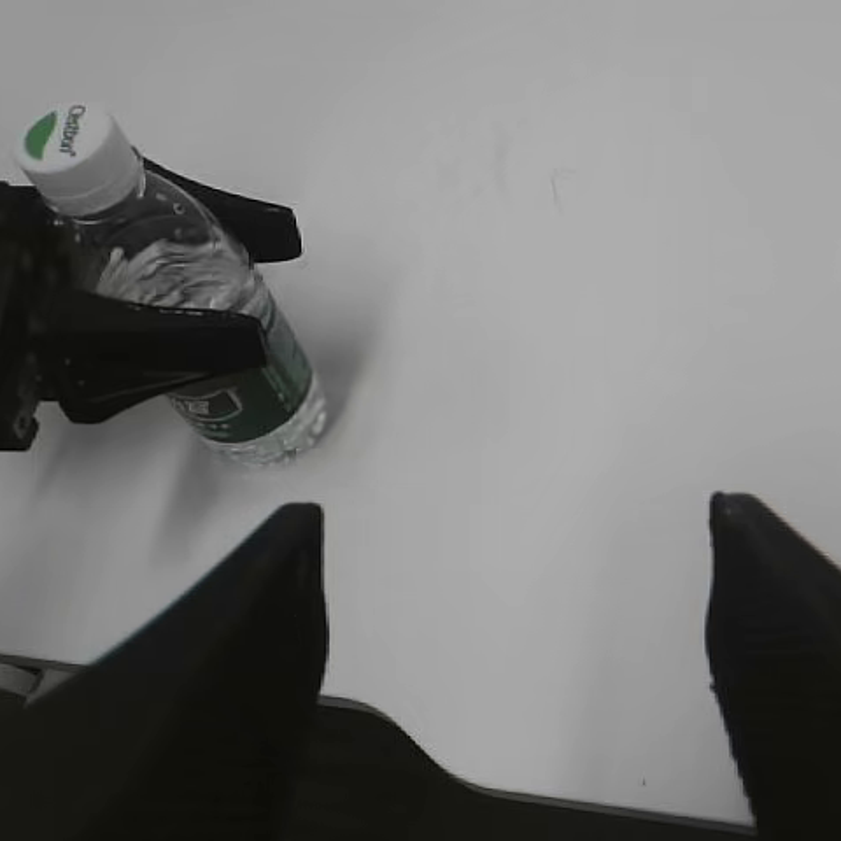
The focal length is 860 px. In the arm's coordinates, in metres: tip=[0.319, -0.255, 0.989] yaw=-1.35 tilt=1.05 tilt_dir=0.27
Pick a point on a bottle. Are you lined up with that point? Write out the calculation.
Bottle: at (188, 291)
Where the gripper would land, going straight down: (565, 831)
Offset right in the picture ≈ -0.130 m
Offset up in the picture ≈ 0.173 m
Picture right, in the arm's axes = (cos(yaw), sin(yaw)) = (cos(-1.35), sin(-1.35)) = (0.219, -0.976)
Picture up, in the arm's axes = (-sin(yaw), cos(yaw)) = (0.976, 0.219)
Move = offset right · picture right + offset up · picture up = -0.130 · (0.219, -0.976) + 0.173 · (0.976, 0.219) = (0.140, 0.165) m
Goal = tip + move = (0.319, -0.255) + (0.140, 0.165) = (0.459, -0.090) m
Length of the move = √(0.140² + 0.165²) = 0.216 m
Lined up (within 0.02 m)? 0.216 ≥ 0.02, so no
